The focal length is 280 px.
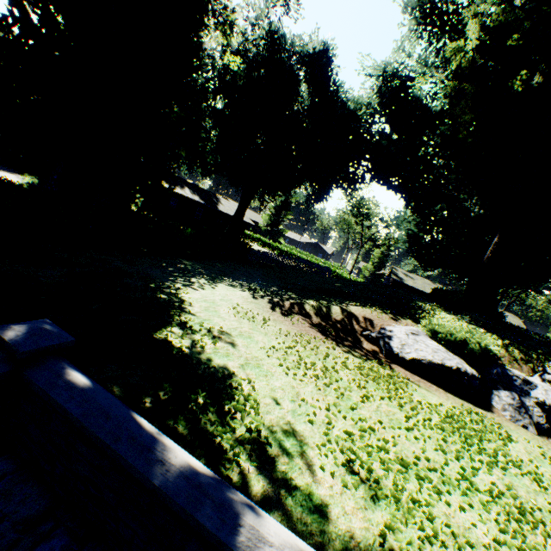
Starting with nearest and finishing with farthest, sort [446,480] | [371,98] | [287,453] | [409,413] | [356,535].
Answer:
[356,535] < [287,453] < [446,480] < [409,413] < [371,98]

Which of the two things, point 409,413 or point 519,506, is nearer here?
point 519,506

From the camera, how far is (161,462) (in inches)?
79.7

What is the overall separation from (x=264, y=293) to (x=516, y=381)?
10453 millimetres

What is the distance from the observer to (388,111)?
26844mm

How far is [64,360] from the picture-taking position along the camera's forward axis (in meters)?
2.63

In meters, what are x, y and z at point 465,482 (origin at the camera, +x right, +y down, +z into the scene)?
(3.43, 3.75, 4.98)

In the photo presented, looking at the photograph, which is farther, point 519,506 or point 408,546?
point 519,506

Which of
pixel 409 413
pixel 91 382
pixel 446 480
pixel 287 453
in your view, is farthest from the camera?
pixel 409 413

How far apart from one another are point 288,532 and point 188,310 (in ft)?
20.5

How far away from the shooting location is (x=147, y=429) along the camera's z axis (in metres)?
2.24

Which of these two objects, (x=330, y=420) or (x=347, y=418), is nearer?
(x=330, y=420)

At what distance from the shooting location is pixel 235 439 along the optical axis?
369 centimetres

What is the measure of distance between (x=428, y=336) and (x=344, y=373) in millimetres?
6561

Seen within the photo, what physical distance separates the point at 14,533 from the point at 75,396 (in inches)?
36.5

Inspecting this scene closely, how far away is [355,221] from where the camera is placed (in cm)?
5912

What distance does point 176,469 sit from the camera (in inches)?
79.0

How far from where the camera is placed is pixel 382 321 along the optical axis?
13.1 metres

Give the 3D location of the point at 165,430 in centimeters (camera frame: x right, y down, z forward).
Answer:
(-133, 189, 334)

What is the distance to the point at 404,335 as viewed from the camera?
1170 cm

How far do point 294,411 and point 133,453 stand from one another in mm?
3408

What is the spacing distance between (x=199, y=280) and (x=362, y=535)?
10.4 m

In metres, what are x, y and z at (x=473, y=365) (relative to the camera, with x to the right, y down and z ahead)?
(7.94, 3.62, 11.07)
